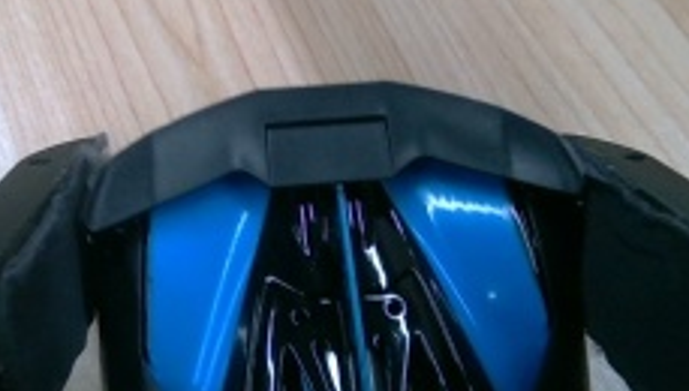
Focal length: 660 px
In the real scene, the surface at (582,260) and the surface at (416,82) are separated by 2.2 inches, point to point.
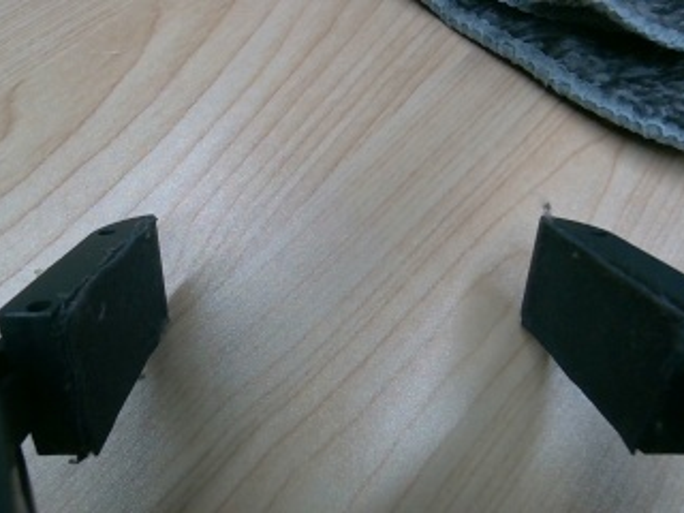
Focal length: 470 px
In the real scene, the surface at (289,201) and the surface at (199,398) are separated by 2.0 inches, point to point.
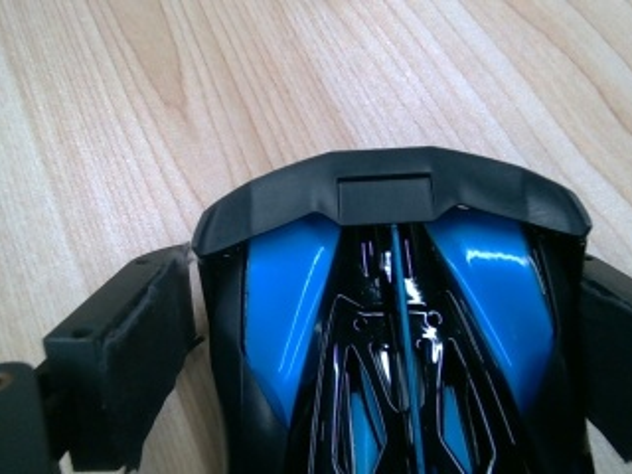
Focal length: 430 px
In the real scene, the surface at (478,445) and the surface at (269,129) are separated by 3.5 inches, point to point.
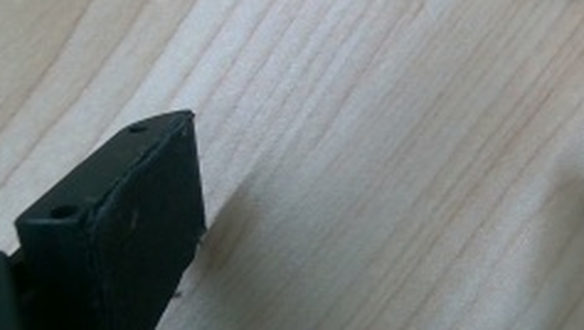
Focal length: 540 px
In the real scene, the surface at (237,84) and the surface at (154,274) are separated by 2.1 inches, point to point.
